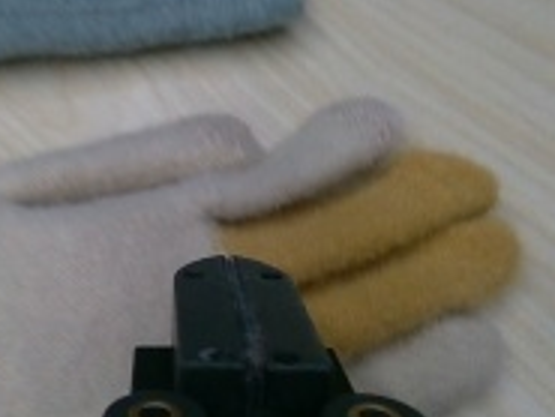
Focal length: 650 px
Quick one: depth of the spot at pixel (517, 34)? [metres] Just the number. -> 0.196
Which is at a greater distance from the camera, the spot at pixel (454, 136) or the spot at pixel (187, 166)? -> spot at pixel (454, 136)
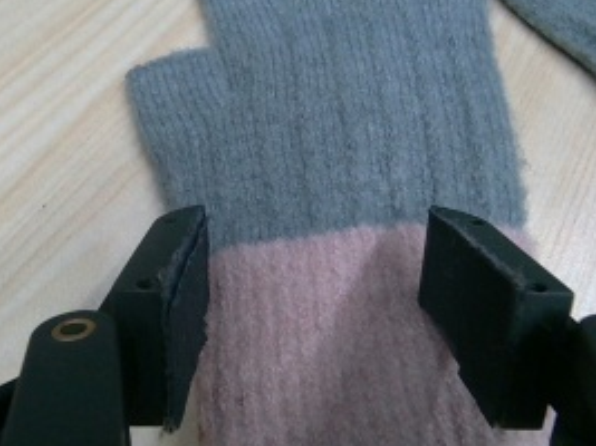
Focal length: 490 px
Quick one: depth of the spot at pixel (458, 54)? [metres] Just the number. -> 0.157
Which is at a greater distance from the camera, the spot at pixel (594, 237) or the spot at pixel (293, 295)? -> spot at pixel (594, 237)
